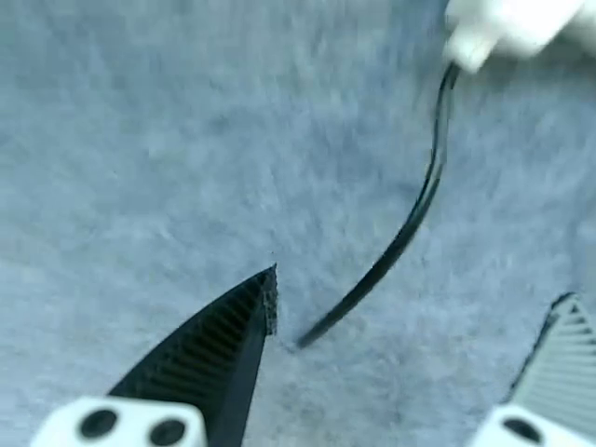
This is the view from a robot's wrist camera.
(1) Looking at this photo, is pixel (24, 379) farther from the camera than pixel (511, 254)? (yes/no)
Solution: Yes
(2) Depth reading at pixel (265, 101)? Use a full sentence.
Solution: The distance from the camera to pixel (265, 101) is 13.0 cm.
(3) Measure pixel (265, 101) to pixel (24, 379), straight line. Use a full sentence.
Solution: distance from pixel (265, 101) to pixel (24, 379) is roughly 17.4 cm
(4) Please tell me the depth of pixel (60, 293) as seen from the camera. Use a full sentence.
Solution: The photo places pixel (60, 293) at a depth of 17.2 cm.
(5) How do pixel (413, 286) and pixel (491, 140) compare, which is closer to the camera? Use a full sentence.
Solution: When pixel (413, 286) and pixel (491, 140) are compared by distance to the camera, the closer is pixel (491, 140).
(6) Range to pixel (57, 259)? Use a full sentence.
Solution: In this image, the depth of pixel (57, 259) is roughly 16.4 cm.
